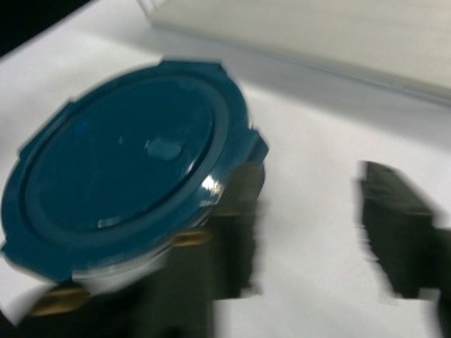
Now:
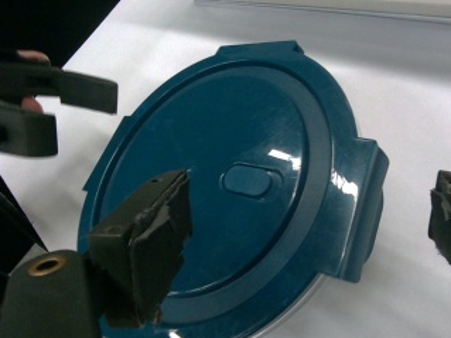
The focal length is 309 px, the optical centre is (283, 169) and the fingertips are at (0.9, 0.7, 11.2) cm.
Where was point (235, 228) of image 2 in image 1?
[148, 181]
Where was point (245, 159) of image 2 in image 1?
[165, 136]
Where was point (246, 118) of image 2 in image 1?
[172, 109]
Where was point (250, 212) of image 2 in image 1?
[163, 170]
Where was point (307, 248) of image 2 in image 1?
[198, 192]
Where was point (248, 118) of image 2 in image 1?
[173, 110]
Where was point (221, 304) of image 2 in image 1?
[127, 231]
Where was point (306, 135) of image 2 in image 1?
[213, 124]
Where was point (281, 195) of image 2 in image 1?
[187, 160]
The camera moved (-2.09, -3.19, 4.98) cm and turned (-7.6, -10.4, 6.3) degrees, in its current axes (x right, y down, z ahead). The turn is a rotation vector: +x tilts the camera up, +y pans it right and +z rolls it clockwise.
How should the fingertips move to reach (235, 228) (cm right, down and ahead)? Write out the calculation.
In image 1: (148, 181)
Lens distortion: small
Without the rotation = (148, 181) rotated by (7.6, 10.4, -6.3) degrees = (210, 151)
Parallax in y = 151 - 228 = -77 px
Pixels from centre = 151 - 169 = -18 px
Depth = (focal length * move down - pixels from centre * move ahead) / parallax = (309 * (-3.19) - (-18) * 4.98) / (-77) = (-985.71 - (-89.64)) / (-77) = -896.07 / (-77) = 11.6 cm
Right of the camera = (x - centre x) * depth / focal length = (235 - 283) * 11.6 / 309 = -1.8 cm
Down from the camera = (y - centre y) * depth / focal length = (228 - 169) * 11.6 / 309 = 2.2 cm
Offset = (right, down, depth) - fingertips = (-1.8, 2.2, 11.6) - (0.9, 0.7, 11.2) = (-2.7, 1.5, 0.4) cm
Between the fingers? maybe
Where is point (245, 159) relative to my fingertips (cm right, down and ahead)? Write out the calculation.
In image 1: (165, 136)
Lens distortion: small
Without the rotation = (165, 136) rotated by (7.6, 10.4, -6.3) degrees = (219, 106)
Parallax in y = 106 - 159 = -53 px
Pixels from centre = 106 - 169 = -63 px
Depth = (focal length * move down - pixels from centre * move ahead) / parallax = (309 * (-3.19) - (-63) * 4.98) / (-53) = (-985.71 - (-313.74)) / (-53) = -671.97 / (-53) = 12.7 cm
Right of the camera = (x - centre x) * depth / focal length = (245 - 283) * 12.7 / 309 = -1.6 cm
Down from the camera = (y - centre y) * depth / focal length = (159 - 169) * 12.7 / 309 = -0.4 cm
Offset = (right, down, depth) - fingertips = (-1.6, -0.4, 12.7) - (0.9, 0.7, 11.2) = (-2.5, -1.1, 1.5) cm
Between the fingers? no
